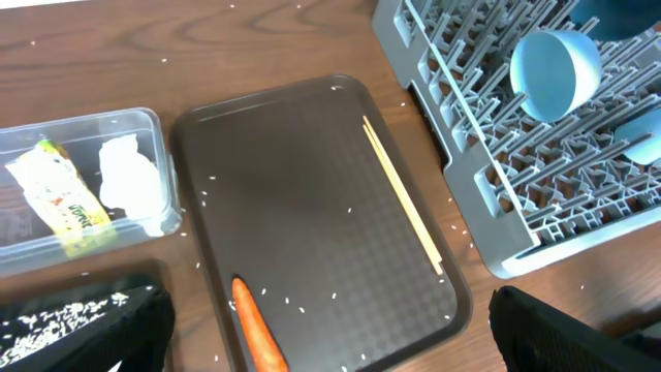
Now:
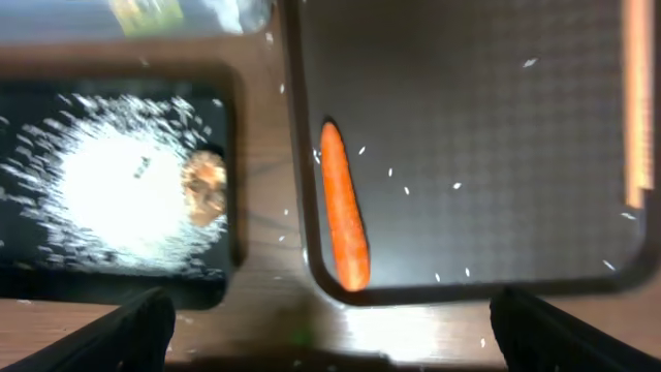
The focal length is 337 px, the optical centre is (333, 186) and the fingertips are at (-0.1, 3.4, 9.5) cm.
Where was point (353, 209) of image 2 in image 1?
[267, 334]
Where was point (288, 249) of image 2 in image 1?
out of view
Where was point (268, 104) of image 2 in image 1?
[188, 279]
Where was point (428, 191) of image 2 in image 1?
[317, 306]
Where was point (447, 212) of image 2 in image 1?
[334, 316]
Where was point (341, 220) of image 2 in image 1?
[260, 346]
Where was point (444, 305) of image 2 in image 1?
out of view
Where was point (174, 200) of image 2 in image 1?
out of view
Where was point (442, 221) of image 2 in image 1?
[333, 324]
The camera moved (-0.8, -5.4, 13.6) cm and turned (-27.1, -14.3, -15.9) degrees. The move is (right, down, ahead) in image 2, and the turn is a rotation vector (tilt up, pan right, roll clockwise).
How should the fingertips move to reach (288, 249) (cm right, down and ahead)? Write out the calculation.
In image 1: out of view, so can't triangulate
Estimated depth ≈ 30.5 cm
Right of the camera = (x − centre x) × depth / focal length = (288 − 333) × 30.5 / 337 = -4.1 cm
Down from the camera = (y − centre y) × depth / focal length = (249 − 186) × 30.5 / 337 = 5.7 cm
Offset = (right, down, depth) − fingertips = (-4.1, 5.7, 30.5) − (-0.1, 3.4, 9.5) = (-4.0, 2.3, 21.0) cm
Is that point where the fingertips would close? no
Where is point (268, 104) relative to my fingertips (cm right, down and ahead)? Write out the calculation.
In image 1: (188, 279)
Lens distortion: small, but there's too little parallax to triangulate reliably
Estimated depth ≈ 29.1 cm
Right of the camera = (x − centre x) × depth / focal length = (268 − 333) × 29.1 / 337 = -5.6 cm
Down from the camera = (y − centre y) × depth / focal length = (104 − 186) × 29.1 / 337 = -7.1 cm
Offset = (right, down, depth) − fingertips = (-5.6, -7.1, 29.1) − (-0.1, 3.4, 9.5) = (-5.5, -10.5, 19.6) cm
Is that point where the fingertips would close? no
